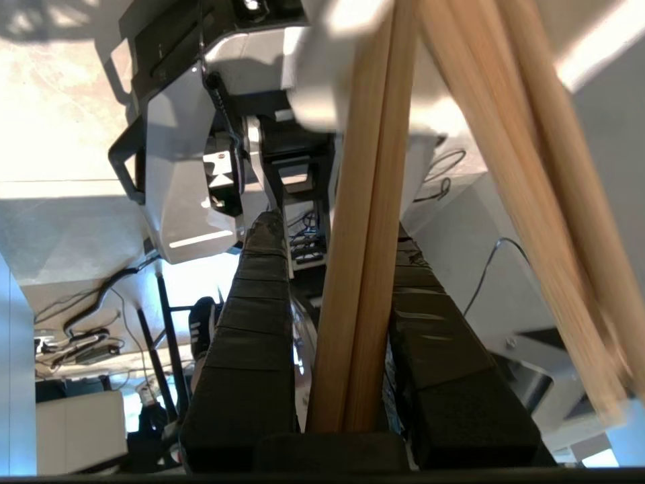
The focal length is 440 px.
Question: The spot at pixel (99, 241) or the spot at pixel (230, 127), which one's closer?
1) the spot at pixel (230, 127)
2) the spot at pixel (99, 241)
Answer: 1) the spot at pixel (230, 127)

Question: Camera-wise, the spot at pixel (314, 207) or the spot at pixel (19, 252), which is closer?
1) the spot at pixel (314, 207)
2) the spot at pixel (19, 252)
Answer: 1) the spot at pixel (314, 207)

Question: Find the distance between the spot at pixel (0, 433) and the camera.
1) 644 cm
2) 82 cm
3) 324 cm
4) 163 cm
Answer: 2) 82 cm

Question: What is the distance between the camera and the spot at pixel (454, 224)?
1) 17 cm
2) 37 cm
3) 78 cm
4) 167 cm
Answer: 4) 167 cm

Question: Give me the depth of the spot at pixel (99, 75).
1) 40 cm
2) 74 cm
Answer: 2) 74 cm

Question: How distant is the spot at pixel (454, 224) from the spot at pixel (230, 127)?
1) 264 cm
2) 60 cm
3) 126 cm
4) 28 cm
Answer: 3) 126 cm

